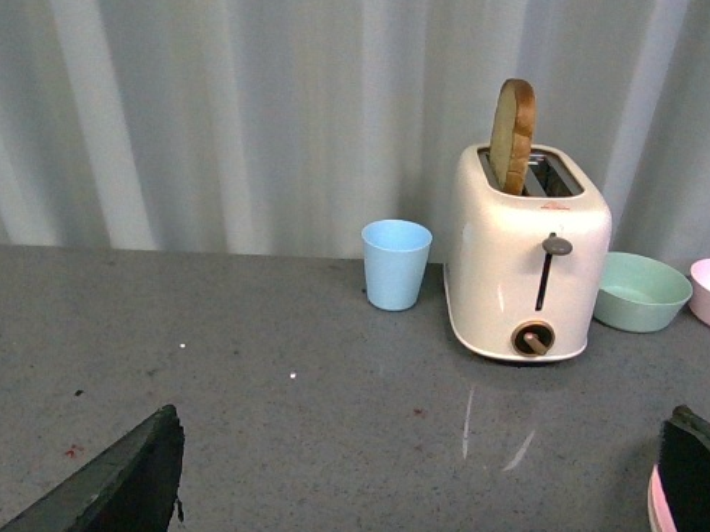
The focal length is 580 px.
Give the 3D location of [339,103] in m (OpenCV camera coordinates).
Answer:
(-0.018, -0.187, 0.680)

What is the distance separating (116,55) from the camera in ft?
2.15

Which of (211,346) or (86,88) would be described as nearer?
(211,346)

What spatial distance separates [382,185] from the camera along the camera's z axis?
2.337 ft

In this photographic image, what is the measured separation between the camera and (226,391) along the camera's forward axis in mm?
527

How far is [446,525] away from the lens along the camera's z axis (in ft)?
1.30

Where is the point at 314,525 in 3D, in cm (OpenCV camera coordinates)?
(-2.9, 18.3, 39.6)

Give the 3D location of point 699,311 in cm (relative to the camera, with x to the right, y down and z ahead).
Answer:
(39.7, 5.2, 65.1)

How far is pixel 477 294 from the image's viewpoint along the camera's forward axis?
0.54 metres

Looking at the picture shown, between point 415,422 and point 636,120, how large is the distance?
0.43 m

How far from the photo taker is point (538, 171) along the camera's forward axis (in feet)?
2.17

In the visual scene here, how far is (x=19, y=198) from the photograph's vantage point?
741mm

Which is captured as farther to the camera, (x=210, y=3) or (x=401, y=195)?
(x=401, y=195)

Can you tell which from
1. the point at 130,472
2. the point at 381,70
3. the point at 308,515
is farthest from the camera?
the point at 381,70

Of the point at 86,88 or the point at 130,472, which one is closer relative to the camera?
the point at 130,472

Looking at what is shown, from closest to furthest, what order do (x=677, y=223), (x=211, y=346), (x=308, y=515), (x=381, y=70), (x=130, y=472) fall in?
(x=130, y=472) → (x=308, y=515) → (x=211, y=346) → (x=381, y=70) → (x=677, y=223)

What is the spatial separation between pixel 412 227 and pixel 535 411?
255mm

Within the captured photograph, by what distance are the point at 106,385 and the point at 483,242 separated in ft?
1.22

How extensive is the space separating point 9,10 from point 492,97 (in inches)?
21.48

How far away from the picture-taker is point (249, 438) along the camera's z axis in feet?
1.55

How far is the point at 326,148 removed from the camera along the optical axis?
0.71m

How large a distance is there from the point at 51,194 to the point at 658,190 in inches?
30.49

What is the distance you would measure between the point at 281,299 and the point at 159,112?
0.27 m
